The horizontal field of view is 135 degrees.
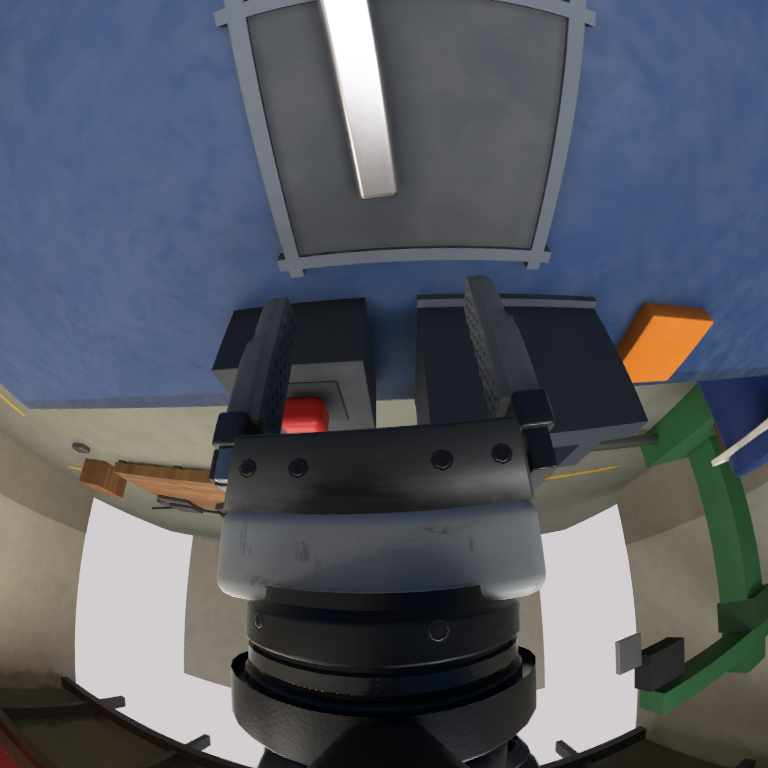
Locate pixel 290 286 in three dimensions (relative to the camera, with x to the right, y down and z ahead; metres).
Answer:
(-0.089, -0.093, 0.295)

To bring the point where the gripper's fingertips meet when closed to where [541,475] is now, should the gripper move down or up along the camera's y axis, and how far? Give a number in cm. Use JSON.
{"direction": "down", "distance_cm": 5.7}

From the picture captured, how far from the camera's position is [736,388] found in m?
1.153

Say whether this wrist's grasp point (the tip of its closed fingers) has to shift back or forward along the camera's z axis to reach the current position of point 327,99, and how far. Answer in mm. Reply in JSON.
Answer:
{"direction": "forward", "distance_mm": 27}

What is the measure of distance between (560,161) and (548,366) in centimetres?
17.2

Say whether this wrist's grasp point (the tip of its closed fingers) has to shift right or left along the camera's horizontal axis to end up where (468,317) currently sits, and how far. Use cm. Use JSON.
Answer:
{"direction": "right", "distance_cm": 3.5}

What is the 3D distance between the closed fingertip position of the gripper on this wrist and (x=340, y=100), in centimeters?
14.0

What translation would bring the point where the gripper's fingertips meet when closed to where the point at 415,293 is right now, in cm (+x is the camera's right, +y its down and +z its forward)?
(3.3, -5.4, 18.1)

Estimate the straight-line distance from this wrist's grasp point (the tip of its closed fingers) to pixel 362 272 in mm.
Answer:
174

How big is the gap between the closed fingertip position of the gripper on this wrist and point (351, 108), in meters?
0.136

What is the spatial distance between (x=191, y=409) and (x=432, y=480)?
2.539 m

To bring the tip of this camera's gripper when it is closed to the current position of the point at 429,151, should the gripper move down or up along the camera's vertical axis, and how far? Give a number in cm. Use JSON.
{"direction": "up", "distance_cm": 12.9}

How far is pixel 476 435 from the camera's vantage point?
69 mm

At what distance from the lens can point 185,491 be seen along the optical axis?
11.443 ft

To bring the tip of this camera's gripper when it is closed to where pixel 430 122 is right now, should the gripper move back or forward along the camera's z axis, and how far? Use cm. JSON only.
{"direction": "forward", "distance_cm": 4.2}

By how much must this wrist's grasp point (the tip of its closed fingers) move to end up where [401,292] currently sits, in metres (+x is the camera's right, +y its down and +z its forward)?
(0.019, -0.055, 0.179)

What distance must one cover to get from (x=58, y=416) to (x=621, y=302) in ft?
14.465

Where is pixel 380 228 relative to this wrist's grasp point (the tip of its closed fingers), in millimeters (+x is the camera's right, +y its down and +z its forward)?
(0, -90, 114)

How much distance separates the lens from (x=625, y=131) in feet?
0.497

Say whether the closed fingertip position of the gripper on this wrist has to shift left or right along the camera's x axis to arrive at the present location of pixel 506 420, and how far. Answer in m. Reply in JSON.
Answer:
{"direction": "right", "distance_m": 0.030}
